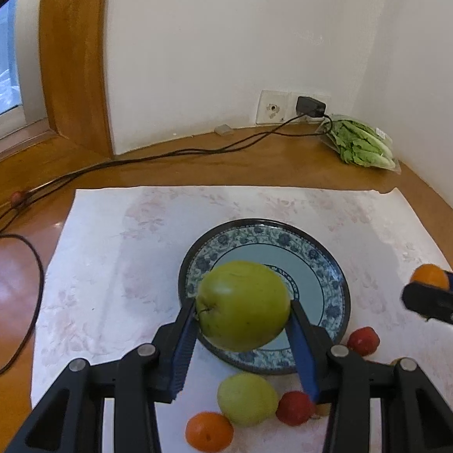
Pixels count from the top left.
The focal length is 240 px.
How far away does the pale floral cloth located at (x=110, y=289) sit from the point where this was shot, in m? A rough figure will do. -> Approx. 0.21 m.
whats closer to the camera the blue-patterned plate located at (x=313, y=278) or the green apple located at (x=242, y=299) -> The green apple.
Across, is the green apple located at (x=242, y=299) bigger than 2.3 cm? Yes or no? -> Yes.
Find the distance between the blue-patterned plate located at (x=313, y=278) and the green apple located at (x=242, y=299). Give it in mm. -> Approx. 181 mm.
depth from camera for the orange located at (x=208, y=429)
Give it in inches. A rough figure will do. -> Approx. 5 in.
